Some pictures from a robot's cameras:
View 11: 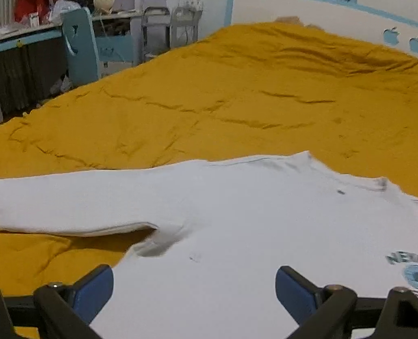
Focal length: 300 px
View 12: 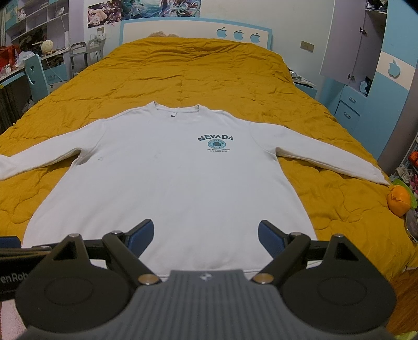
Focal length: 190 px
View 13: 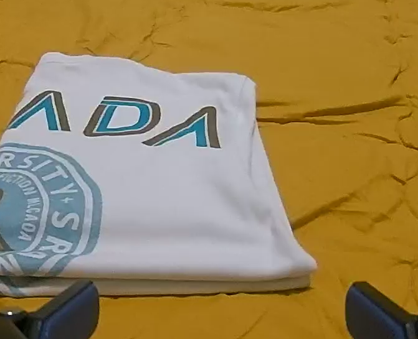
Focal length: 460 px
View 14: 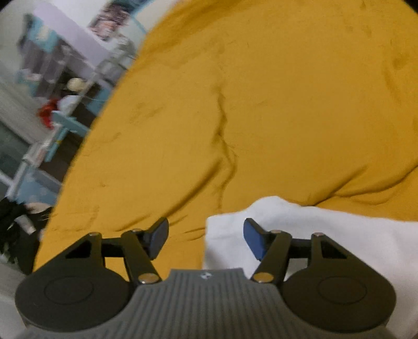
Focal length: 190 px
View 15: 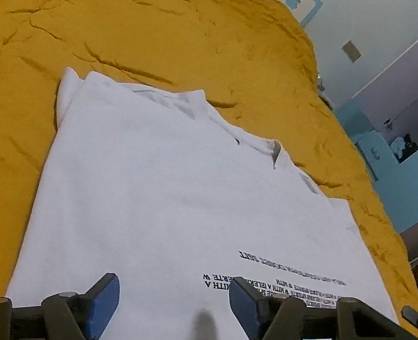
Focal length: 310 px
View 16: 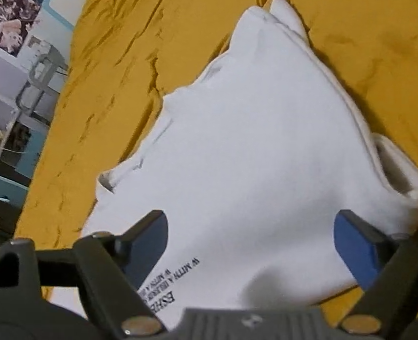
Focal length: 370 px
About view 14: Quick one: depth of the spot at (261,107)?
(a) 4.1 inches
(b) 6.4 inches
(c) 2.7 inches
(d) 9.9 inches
d

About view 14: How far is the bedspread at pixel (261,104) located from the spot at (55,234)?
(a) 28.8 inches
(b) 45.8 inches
a

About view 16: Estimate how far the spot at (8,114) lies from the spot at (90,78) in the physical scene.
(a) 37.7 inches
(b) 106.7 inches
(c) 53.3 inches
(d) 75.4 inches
c

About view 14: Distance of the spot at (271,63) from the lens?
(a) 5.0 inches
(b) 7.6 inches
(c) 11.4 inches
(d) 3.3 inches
c

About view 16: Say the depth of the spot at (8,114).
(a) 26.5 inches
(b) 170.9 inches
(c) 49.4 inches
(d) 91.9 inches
d

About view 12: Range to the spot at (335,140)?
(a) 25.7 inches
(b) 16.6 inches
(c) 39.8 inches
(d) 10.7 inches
a

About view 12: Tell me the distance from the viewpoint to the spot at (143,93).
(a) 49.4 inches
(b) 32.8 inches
b

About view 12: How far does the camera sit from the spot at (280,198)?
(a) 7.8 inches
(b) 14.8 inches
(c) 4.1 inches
b

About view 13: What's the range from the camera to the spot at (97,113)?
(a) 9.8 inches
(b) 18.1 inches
b

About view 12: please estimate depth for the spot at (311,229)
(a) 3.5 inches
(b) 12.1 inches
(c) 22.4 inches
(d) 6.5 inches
b

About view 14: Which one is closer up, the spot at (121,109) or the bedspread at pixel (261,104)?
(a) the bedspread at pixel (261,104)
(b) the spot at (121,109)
a

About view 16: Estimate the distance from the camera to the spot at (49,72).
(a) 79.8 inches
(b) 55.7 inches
a

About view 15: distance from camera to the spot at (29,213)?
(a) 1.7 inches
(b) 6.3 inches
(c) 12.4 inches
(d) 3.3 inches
b

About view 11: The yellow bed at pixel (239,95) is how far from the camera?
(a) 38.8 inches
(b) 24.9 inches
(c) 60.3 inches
a

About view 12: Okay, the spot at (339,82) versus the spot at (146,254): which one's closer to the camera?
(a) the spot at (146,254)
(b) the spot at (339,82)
a

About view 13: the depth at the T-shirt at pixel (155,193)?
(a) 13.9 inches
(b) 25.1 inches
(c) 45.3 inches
a

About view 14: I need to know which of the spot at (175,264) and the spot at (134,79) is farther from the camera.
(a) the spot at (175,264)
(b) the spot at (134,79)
b

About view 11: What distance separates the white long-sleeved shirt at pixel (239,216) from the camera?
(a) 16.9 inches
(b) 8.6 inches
a

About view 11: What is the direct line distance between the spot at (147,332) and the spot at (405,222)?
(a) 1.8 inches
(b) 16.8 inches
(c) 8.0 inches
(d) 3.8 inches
b

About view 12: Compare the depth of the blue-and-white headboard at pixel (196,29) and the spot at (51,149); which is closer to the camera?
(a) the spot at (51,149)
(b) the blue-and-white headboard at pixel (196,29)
a

